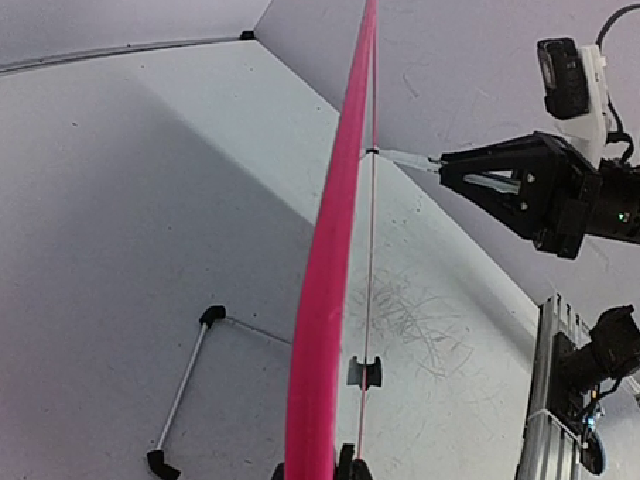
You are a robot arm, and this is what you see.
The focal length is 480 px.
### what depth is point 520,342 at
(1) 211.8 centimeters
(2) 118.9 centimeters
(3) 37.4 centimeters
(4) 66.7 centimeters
(4)

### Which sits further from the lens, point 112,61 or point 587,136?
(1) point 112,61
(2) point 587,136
(1)

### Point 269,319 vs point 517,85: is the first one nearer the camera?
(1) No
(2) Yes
(2)

